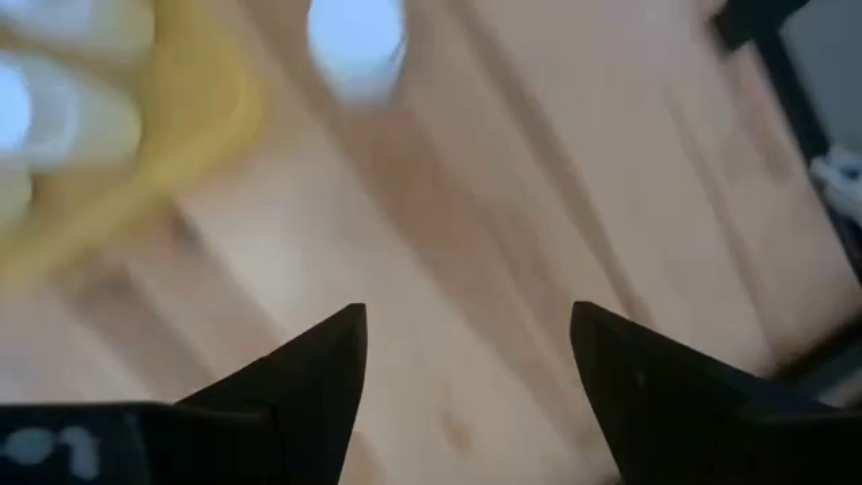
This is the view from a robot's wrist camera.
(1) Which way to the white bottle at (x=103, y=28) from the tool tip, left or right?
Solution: left
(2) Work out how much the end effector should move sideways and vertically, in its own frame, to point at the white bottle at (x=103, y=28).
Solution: 15.6 cm left, then 8.1 cm up
